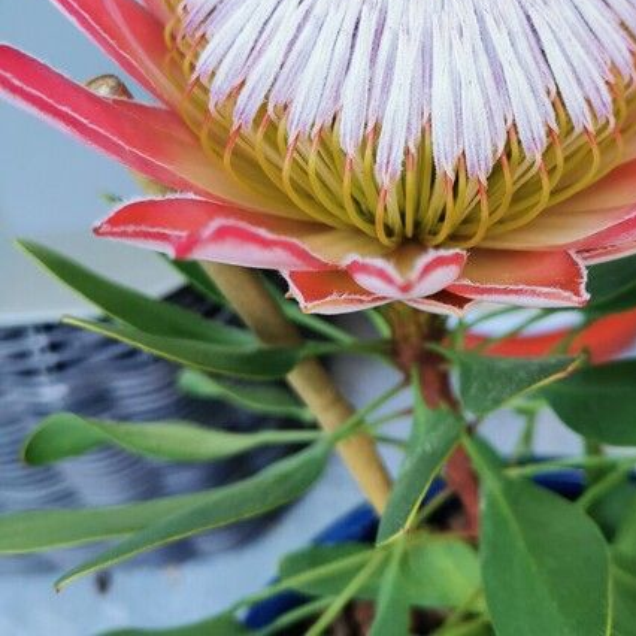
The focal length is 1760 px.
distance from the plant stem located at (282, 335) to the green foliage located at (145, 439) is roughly 41 millimeters
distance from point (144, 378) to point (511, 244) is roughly 205 millimeters
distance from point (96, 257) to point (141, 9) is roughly 178 millimeters
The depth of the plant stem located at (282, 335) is 337 millimeters.
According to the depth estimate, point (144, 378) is 478 millimeters from the camera.
